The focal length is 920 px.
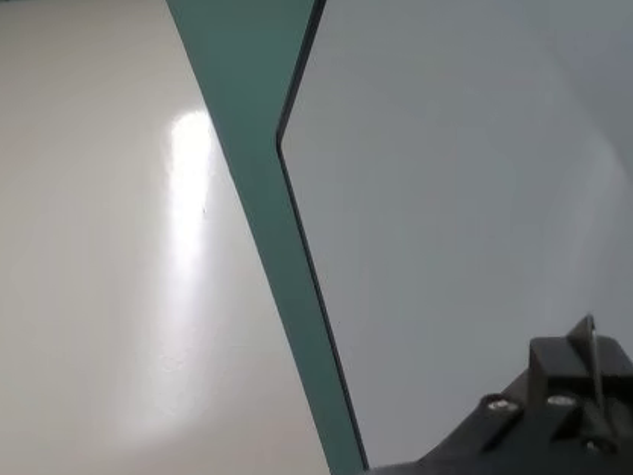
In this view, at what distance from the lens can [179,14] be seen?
74.32 inches

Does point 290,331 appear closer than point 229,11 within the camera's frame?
Yes

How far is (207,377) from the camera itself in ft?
4.248

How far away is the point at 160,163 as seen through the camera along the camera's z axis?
153.6 centimetres

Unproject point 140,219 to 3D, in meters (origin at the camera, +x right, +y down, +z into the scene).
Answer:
(-0.276, -0.029, 1.454)

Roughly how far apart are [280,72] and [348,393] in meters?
1.133

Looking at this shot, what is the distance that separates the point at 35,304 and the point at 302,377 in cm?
47.9

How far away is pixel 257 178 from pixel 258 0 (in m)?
0.424

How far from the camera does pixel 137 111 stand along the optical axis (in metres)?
1.603

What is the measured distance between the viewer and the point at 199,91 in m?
1.658

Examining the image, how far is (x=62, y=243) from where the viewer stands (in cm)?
140.0

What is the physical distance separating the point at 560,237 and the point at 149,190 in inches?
43.80

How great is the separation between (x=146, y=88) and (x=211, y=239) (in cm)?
35.7

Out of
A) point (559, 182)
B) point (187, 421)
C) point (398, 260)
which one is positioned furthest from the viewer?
point (187, 421)

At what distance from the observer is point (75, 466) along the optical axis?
1.184m

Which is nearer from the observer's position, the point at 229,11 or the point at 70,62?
the point at 70,62

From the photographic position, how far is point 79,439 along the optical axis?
120.7 cm

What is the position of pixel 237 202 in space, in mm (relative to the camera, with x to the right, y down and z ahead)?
(-129, -57, 1507)

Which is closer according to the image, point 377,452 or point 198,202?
point 377,452

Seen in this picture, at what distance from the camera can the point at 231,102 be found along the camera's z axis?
72.20 inches

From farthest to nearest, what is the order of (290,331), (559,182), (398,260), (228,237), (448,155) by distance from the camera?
(290,331)
(228,237)
(398,260)
(448,155)
(559,182)

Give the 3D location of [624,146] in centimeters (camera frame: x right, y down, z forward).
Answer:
(13.3, -3.9, 39.5)

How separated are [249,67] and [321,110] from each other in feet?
3.638
